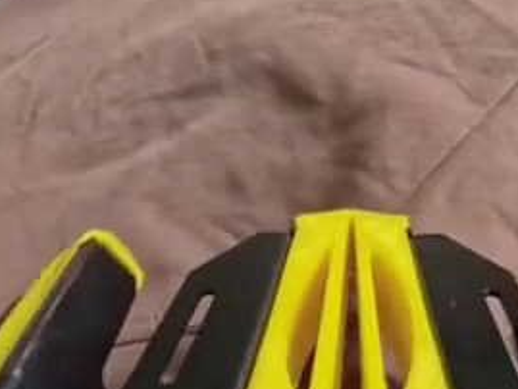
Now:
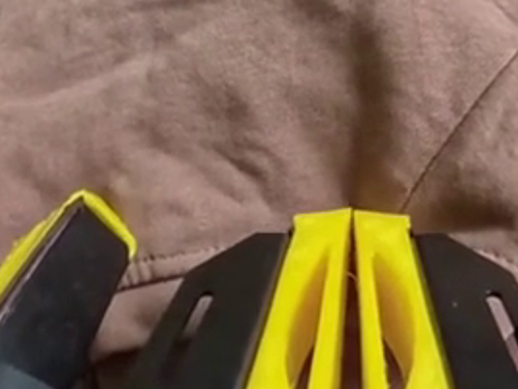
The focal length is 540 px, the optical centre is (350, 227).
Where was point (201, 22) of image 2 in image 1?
[205, 111]
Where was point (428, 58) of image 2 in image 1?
[391, 136]
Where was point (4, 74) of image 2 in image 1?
[45, 153]
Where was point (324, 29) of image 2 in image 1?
[305, 117]
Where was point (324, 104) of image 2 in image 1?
[305, 181]
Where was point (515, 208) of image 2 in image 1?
hidden
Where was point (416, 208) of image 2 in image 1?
hidden
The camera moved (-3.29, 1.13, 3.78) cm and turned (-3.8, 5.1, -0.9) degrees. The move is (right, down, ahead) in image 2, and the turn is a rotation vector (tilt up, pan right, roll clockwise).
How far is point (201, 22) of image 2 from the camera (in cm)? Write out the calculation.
In image 1: (205, 111)
Lens distortion: too large to triangulate
Depth by eye: about 22.5 cm
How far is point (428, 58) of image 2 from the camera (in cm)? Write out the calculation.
In image 1: (391, 136)
Lens distortion: small
With the camera's turn undone = (391, 136) rotated by (3.8, -5.1, 0.9) degrees = (345, 99)
Shift in x = 345 - 428 = -83 px
Pixels from centre = 345 - 350 = -5 px
Depth = (focal length * move right - pixels from centre * move ahead) / shift = (540 * (-3.29) - (-5) * 3.78) / (-83) = (-1776.6 - (-18.9)) / (-83) = -1757.7 / (-83) = 21.2 cm
